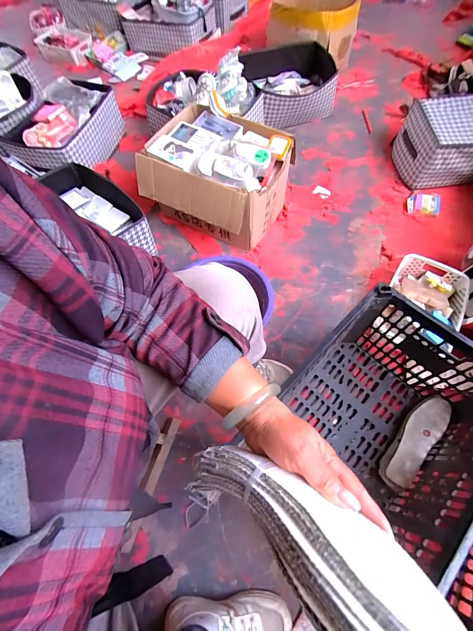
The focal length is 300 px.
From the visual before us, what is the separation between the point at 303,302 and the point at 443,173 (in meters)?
0.75

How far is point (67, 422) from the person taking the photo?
21.4 centimetres

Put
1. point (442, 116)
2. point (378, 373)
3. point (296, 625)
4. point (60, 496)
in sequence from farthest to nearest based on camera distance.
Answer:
point (442, 116) > point (378, 373) > point (296, 625) > point (60, 496)

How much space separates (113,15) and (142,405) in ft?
9.25

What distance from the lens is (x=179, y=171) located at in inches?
33.33

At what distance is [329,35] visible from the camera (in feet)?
4.16

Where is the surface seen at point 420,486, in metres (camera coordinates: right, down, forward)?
(0.385, 0.358, 0.618)

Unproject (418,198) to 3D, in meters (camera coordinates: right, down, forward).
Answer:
(0.681, -0.437, 1.107)

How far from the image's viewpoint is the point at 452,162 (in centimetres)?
105.0

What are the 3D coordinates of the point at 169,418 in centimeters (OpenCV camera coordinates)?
(-17.6, 26.8, 77.2)

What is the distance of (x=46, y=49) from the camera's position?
1.95 m

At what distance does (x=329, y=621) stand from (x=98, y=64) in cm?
264.0

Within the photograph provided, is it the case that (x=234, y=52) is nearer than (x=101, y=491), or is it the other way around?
(x=101, y=491)

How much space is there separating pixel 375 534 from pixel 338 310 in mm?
732

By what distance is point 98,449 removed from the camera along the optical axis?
0.23 meters

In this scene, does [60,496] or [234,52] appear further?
[234,52]

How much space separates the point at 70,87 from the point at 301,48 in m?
1.04

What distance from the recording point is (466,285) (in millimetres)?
861

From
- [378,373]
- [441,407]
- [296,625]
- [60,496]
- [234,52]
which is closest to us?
[60,496]

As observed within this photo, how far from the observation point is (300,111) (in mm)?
1283

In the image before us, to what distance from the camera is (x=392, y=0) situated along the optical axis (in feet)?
5.89

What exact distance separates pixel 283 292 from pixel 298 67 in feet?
3.90

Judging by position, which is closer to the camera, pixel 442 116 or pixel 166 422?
pixel 166 422
